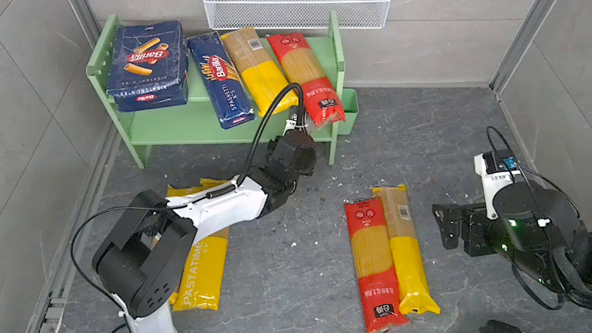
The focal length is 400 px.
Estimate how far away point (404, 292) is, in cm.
81.0
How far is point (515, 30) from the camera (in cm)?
110.7
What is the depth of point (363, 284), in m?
0.84
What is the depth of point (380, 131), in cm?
111.9
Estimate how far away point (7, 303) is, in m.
0.79
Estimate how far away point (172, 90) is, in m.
0.77
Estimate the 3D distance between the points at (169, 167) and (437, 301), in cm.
71.4
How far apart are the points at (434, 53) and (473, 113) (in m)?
0.21
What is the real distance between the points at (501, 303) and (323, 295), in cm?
37.2
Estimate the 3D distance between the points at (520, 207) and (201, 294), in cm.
64.2
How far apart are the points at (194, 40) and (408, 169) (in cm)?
63.2
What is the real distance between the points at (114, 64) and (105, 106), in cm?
9.7
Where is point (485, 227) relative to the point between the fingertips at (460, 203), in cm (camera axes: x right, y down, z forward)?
-1.0, 1.1, -10.3
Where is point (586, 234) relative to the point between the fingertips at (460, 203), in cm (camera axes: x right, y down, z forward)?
5.1, -1.0, -20.8
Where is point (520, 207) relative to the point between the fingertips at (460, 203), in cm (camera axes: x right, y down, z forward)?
-2.6, -4.1, -21.4
